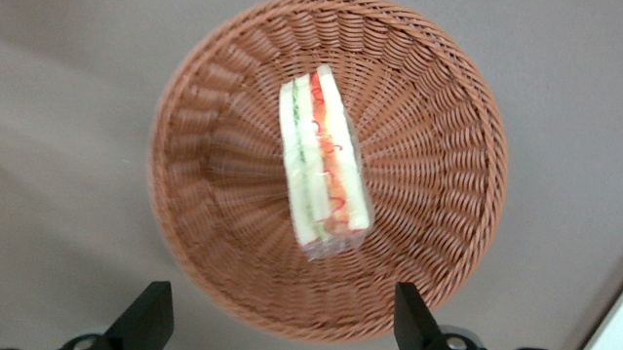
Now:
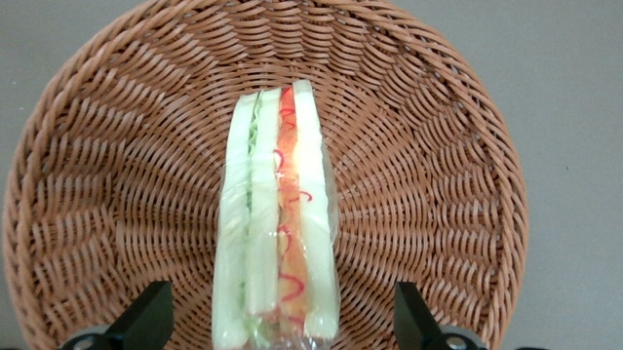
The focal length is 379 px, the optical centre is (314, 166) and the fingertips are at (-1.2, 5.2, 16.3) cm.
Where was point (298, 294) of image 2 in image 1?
[342, 206]
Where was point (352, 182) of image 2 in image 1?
[373, 131]
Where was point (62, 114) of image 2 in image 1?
[170, 123]
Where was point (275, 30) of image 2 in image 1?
[296, 33]
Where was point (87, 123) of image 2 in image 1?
[186, 126]
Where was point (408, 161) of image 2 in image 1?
[413, 107]
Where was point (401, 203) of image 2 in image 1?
[412, 139]
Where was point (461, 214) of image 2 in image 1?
[459, 141]
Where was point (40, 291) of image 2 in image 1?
[180, 238]
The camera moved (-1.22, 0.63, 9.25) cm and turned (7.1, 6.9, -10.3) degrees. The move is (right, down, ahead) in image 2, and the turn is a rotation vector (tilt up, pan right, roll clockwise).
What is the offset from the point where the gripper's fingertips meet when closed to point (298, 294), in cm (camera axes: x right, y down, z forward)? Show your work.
Match in image 1: (342, 206)
Lens distortion: small
Without the rotation = (342, 206) rotated by (-7.1, -6.9, 10.3) degrees = (285, 254)
Disparity in y = 254 - 294 = -40 px
Pixels from centre = 254 - 166 = 88 px
Depth = (focal length * move down - pixels from centre * move ahead) / disparity = (379 * 0.63 - 88 * 9.25) / (-40) = (238.77 - 814) / (-40) = -575.23 / (-40) = 14.4 cm
Right of the camera = (x - centre x) * depth / focal length = (298 - 314) * 14.4 / 379 = -0.6 cm
Down from the camera = (y - centre y) * depth / focal length = (294 - 166) * 14.4 / 379 = 4.9 cm
Offset = (right, down, depth) - fingertips = (-0.6, 4.9, 14.4) - (-1.2, 5.2, 16.3) = (0.6, -0.3, -1.9) cm
Would closing now pinch that exact spot? yes
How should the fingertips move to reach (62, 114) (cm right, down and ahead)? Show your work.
Match in image 1: (170, 123)
Lens distortion: small
Without the rotation = (170, 123) rotated by (-7.1, -6.9, 10.3) degrees = (124, 139)
Disparity in x = 124 - 62 = 62 px
Pixels from centre = 124 - 314 = -190 px
Depth = (focal length * move right - pixels from centre * move ahead) / disparity = (379 * (-1.22) - (-190) * 9.25) / 62 = (-462.38 - (-1757.5)) / 62 = 1295.12 / 62 = 20.9 cm
Right of the camera = (x - centre x) * depth / focal length = (62 - 314) * 20.9 / 379 = -13.9 cm
Down from the camera = (y - centre y) * depth / focal length = (114 - 166) * 20.9 / 379 = -2.9 cm
Offset = (right, down, depth) - fingertips = (-13.9, -2.9, 20.9) - (-1.2, 5.2, 16.3) = (-12.7, -8.1, 4.6) cm
Would closing now pinch that exact spot? no
